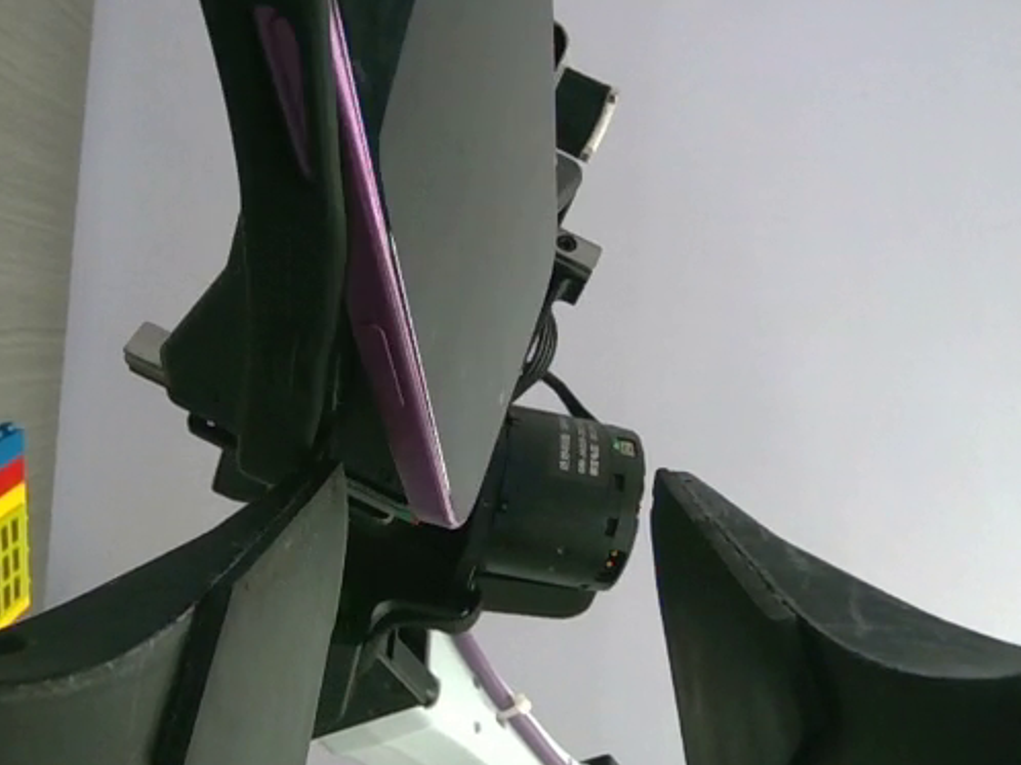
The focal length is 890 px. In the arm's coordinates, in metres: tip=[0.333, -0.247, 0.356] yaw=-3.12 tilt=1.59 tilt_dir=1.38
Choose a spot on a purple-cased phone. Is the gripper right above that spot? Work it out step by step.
Purple-cased phone: pixel (378, 312)
Spot straight below the gripper: (460, 479)
Offset right in the image ≈ 0.046 m, ignoring height (the point only appears left of the landing spot because of the viewpoint)
Offset up in the image ≈ -0.004 m
Image right, in the arm's axes = (cos(yaw), sin(yaw)) = (cos(-3.12), sin(-3.12)) = (-1.000, -0.022)
Image up, in the arm's axes = (-sin(yaw), cos(yaw)) = (0.022, -1.000)
Move = offset right × image right + offset up × image up = 0.046 × (-1.000, -0.022) + (-0.004) × (0.022, -1.000) = (-0.046, 0.003) m
Goal = tip + move = (0.333, -0.247) + (-0.046, 0.003) = (0.287, -0.244) m
Distance to move = √((-0.046)² + 0.003²) = 0.046 m
Lined up (within 0.02 m)? 0.046 ≥ 0.02, so no
